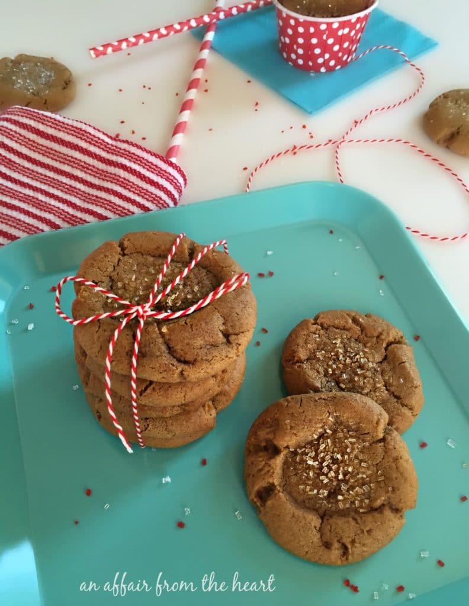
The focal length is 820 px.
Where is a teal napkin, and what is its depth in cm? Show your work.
Position in the image: (303, 84)
Opposite edges: (194, 34), (436, 45)
Size in the image = √((436 - 194)² + (45 - 34)²) = 242 px
Physical size ≈ 16.0 cm
Distance = focal length · physical size / size in the image = 820 · 16.0 / 242 = 54.2 cm
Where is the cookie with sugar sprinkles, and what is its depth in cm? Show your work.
Position in the image: (170, 337)
Opposite edges: (76, 284), (250, 335)
Size in the image = √((250 - 76)² + (335 - 284)²) = 181 px
Physical size ≈ 7.6 cm
Distance = focal length · physical size / size in the image = 820 · 7.6 / 181 = 34.4 cm
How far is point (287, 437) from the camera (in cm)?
34.9
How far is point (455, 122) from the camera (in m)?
0.482
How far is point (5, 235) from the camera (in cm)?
43.2
